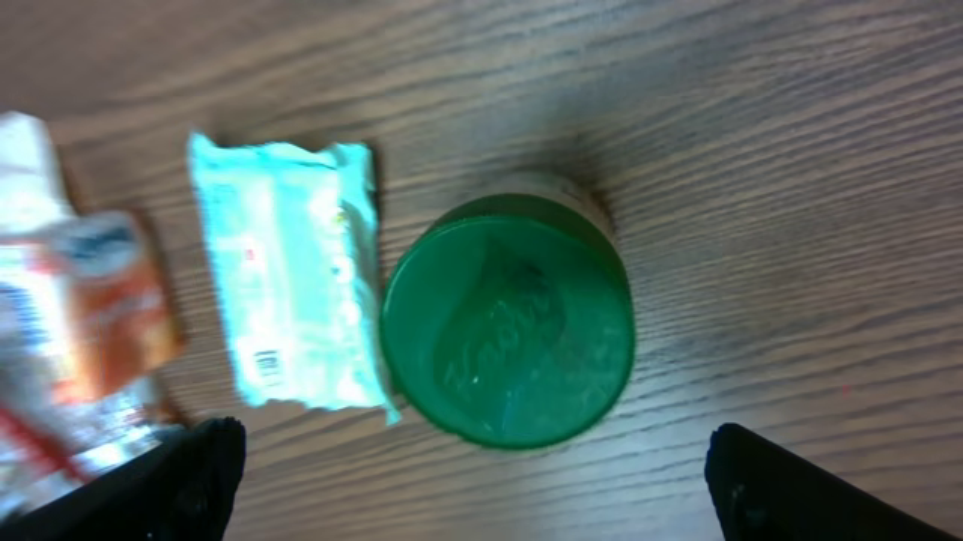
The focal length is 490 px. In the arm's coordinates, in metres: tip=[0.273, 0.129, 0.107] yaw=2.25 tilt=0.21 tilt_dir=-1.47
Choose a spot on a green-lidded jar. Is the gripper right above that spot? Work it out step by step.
Green-lidded jar: pixel (509, 322)
Spot straight below the gripper: (498, 371)
Gap right in the picture ≈ 0.002 m
Gap up in the picture ≈ 0.014 m
Picture right, in the arm's axes = (cos(yaw), sin(yaw)) = (cos(2.25), sin(2.25)) = (-0.628, 0.778)
Picture up, in the arm's axes = (-sin(yaw), cos(yaw)) = (-0.778, -0.628)
Move = gap right × picture right + gap up × picture up = 0.002 × (-0.628, 0.778) + 0.014 × (-0.778, -0.628) = (-0.012, -0.007) m
Goal = tip + move = (0.273, 0.129) + (-0.012, -0.007) = (0.261, 0.122) m
Length of the move = √((-0.012)² + (-0.007)²) = 0.014 m
Lined up (within 0.02 m)? 0.014 < 0.02, so yes
